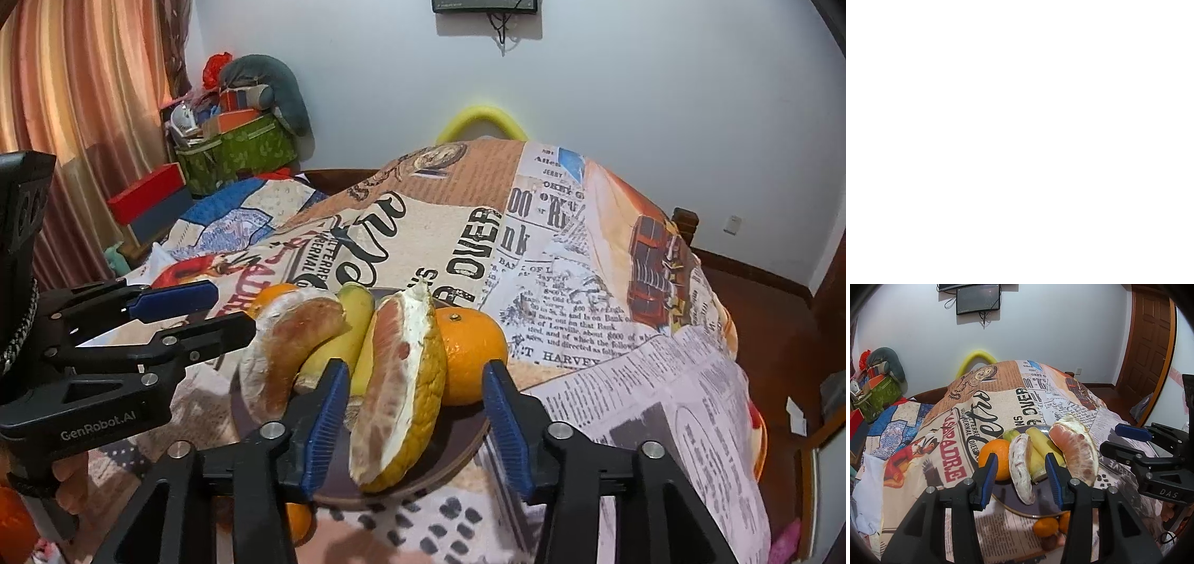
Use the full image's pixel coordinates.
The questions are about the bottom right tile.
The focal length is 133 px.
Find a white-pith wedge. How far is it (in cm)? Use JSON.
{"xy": [1021, 467], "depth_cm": 15.0}
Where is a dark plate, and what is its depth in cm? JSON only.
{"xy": [1022, 513], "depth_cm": 14.4}
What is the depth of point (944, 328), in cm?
84.1
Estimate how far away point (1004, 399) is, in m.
0.39
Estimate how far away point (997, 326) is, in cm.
100.7
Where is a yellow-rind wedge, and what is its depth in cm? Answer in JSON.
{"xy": [1076, 447], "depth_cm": 18.0}
